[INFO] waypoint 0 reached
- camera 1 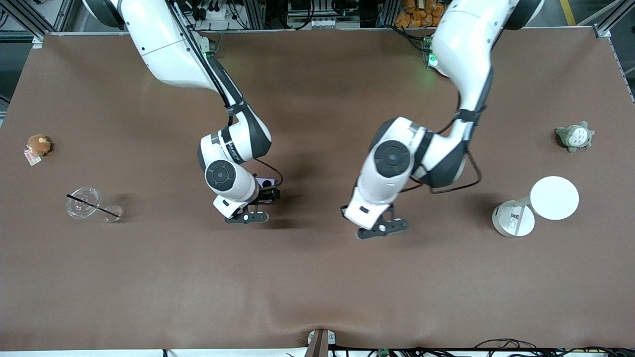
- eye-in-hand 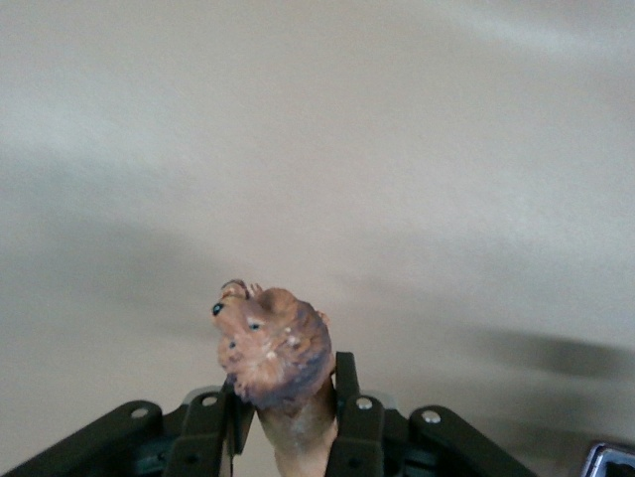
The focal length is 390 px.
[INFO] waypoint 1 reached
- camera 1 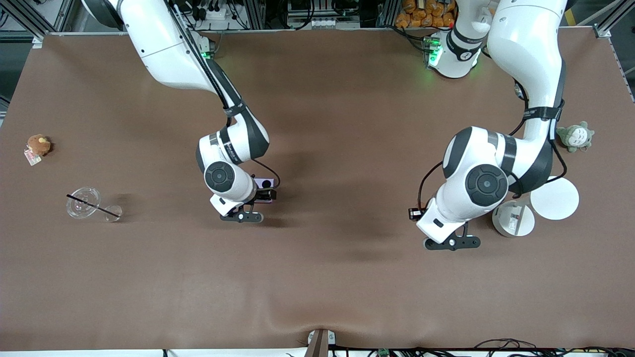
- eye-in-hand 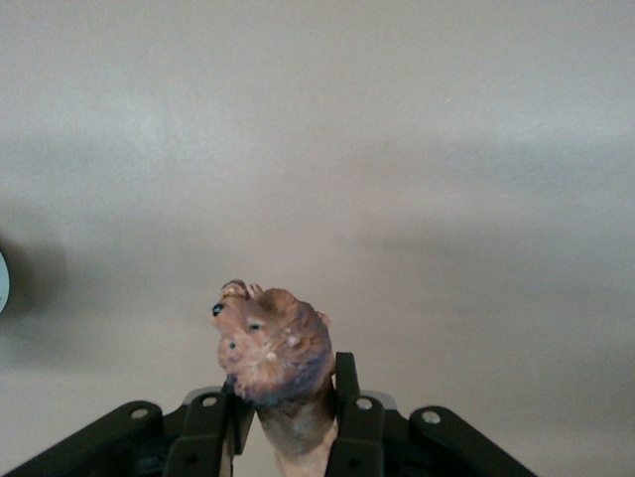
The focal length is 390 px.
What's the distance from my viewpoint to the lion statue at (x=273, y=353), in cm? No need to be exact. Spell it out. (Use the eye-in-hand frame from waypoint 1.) eleven centimetres
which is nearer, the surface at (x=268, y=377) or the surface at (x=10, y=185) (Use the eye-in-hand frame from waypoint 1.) the surface at (x=268, y=377)
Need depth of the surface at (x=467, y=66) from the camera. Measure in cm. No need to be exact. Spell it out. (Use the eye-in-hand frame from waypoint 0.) thirty centimetres
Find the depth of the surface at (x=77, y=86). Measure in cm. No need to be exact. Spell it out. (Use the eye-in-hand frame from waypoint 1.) thirty centimetres
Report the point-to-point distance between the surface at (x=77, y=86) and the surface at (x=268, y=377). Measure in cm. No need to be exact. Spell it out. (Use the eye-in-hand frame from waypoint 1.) thirty-one centimetres
